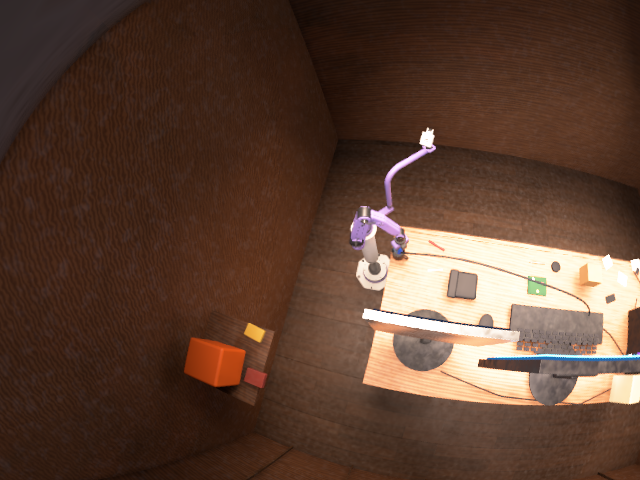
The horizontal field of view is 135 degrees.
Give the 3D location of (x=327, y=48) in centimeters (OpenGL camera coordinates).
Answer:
(7.2, 183.9, -215.2)

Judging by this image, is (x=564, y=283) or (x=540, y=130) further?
(x=540, y=130)

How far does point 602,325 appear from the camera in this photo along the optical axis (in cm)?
110.0

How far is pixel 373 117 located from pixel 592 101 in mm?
2533

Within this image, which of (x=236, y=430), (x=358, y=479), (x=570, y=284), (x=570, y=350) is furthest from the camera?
(x=236, y=430)

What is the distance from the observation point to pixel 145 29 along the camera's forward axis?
2.534 feet

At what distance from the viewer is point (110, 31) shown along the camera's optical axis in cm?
62.5

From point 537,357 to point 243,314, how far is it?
6.018ft

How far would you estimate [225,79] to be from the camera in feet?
4.452

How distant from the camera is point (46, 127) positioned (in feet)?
1.752

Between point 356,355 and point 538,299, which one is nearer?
point 538,299

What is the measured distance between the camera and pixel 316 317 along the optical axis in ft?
8.355

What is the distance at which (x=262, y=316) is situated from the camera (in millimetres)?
2191

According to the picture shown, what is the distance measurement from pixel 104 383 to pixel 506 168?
3.927m

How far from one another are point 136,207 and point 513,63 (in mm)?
2979

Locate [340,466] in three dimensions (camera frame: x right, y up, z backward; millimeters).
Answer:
(185, -2041, -1839)

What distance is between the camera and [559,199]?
2242 millimetres

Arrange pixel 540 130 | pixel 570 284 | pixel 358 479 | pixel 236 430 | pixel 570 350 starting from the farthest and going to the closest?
pixel 540 130
pixel 236 430
pixel 358 479
pixel 570 284
pixel 570 350

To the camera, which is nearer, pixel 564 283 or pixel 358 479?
pixel 564 283

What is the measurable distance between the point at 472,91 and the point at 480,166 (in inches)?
36.51

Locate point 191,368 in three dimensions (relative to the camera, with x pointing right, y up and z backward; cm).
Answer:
(-62.5, -62.5, -111.4)

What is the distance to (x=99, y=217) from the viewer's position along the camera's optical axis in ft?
2.729

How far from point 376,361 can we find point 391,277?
22.33 inches
